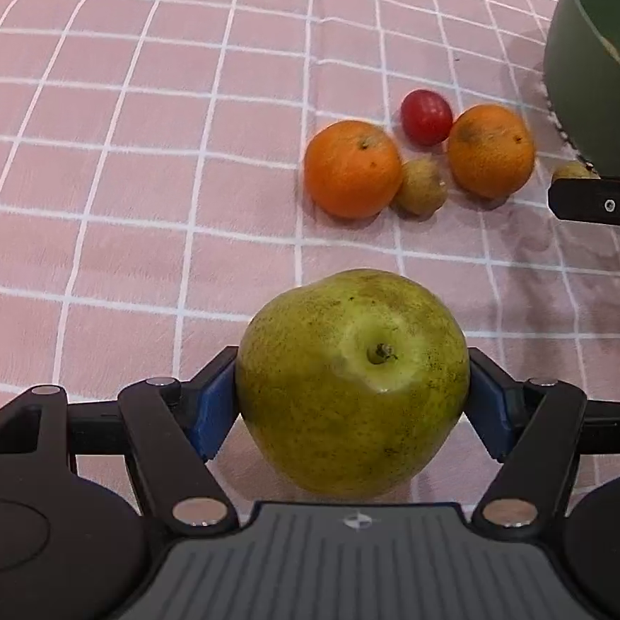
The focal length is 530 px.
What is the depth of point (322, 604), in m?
0.045
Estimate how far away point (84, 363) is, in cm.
17.8
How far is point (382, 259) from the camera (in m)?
0.239
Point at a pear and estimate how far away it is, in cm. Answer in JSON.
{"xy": [351, 384], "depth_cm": 10.4}
